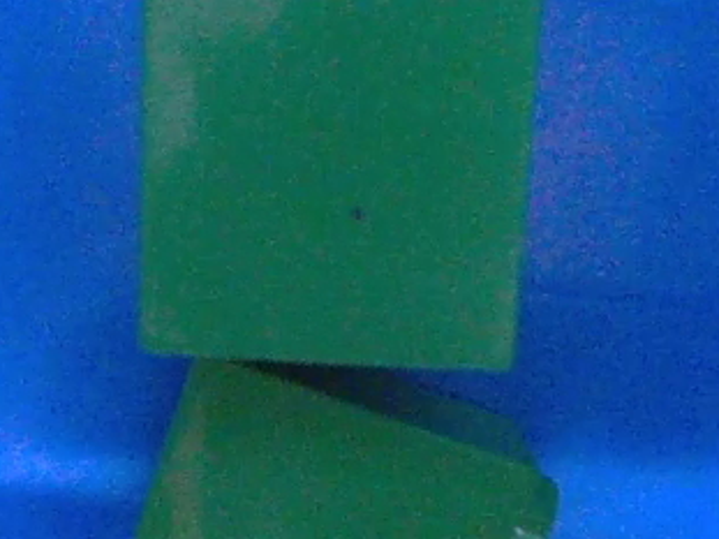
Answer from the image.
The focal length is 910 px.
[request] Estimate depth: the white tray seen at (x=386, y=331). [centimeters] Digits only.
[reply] No white tray in this image.
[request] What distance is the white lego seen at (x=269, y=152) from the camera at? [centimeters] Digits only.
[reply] Not in frame.
